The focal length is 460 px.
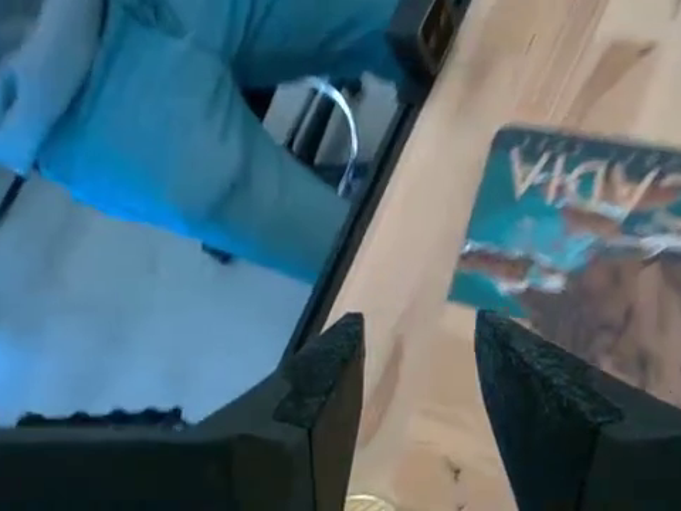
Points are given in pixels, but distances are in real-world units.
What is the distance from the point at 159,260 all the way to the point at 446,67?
1.089 metres

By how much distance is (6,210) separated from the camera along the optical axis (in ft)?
5.203

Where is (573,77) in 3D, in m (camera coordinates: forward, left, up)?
(0.270, -0.144, 0.110)

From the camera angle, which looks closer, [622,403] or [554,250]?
[622,403]

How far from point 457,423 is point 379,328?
0.085 m

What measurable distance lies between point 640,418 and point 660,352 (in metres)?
0.165

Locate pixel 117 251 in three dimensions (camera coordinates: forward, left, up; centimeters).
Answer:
(132.2, 60.7, 1.0)

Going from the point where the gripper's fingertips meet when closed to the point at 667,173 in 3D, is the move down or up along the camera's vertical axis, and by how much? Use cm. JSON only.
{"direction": "up", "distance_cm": 5.7}

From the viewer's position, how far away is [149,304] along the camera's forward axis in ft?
4.000

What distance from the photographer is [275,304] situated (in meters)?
1.054

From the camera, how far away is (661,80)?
0.815 ft

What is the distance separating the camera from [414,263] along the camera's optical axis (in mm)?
283

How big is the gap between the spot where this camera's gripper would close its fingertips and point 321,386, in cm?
4.5

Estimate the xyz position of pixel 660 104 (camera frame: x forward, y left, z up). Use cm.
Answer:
(24.6, -18.3, 8.7)

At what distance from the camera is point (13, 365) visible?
138.0 centimetres

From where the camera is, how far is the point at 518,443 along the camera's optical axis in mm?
80

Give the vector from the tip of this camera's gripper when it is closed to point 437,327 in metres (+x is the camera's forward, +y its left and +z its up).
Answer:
(0.118, -0.027, -0.017)

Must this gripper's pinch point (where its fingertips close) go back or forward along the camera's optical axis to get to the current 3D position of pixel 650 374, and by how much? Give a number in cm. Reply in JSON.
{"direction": "forward", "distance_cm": 7.9}

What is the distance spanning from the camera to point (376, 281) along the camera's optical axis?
291 mm

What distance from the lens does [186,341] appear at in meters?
1.138

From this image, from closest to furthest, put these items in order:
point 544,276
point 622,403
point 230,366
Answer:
point 622,403 → point 544,276 → point 230,366

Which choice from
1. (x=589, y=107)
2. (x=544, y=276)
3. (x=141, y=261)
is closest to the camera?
(x=544, y=276)

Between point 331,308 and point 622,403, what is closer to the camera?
point 622,403

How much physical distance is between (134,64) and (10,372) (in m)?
1.305

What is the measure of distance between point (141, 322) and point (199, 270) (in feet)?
0.682

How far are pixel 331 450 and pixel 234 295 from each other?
1074 millimetres

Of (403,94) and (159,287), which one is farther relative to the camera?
(159,287)
